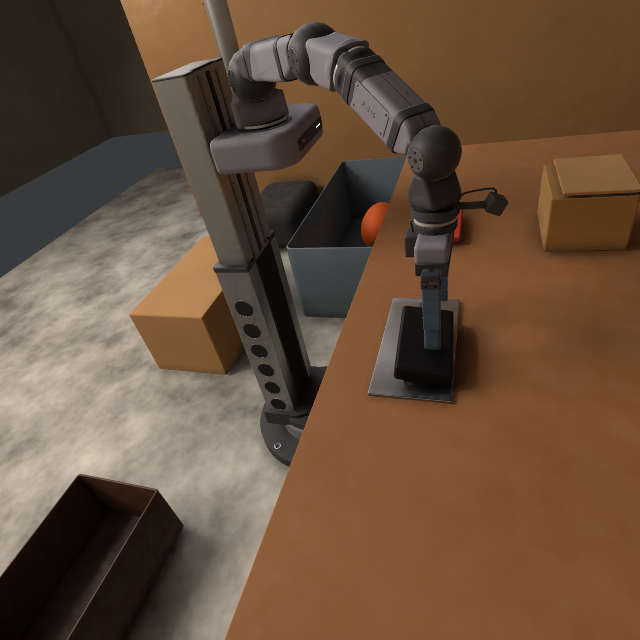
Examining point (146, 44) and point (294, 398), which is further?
point (146, 44)

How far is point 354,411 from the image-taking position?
693mm

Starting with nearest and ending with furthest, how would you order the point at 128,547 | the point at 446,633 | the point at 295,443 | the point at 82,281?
the point at 446,633, the point at 128,547, the point at 295,443, the point at 82,281

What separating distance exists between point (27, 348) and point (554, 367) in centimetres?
271.5

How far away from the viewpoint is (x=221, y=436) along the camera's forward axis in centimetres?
174.2

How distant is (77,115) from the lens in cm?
608.9

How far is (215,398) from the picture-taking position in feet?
6.278

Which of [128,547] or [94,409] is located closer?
[128,547]

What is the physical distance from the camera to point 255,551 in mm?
1361

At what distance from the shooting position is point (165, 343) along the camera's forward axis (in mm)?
1992

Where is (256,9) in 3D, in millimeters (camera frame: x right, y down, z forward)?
(-358, -1752, 2493)

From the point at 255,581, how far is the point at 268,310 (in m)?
0.887

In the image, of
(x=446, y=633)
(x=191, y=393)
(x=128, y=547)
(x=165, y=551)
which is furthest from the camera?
(x=191, y=393)

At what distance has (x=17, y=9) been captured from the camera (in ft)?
17.241

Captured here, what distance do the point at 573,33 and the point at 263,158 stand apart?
209.3 cm

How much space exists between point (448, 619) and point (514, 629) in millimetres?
63

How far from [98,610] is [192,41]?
291.3cm

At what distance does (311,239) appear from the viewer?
2321 mm

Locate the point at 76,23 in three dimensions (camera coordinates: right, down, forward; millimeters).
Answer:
(-3158, -3846, 5730)

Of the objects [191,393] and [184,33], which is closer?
[191,393]

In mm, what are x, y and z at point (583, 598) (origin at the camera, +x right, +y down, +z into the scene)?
(268, 284, 450)

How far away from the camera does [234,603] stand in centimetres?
125.5

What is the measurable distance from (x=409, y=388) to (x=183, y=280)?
5.300ft
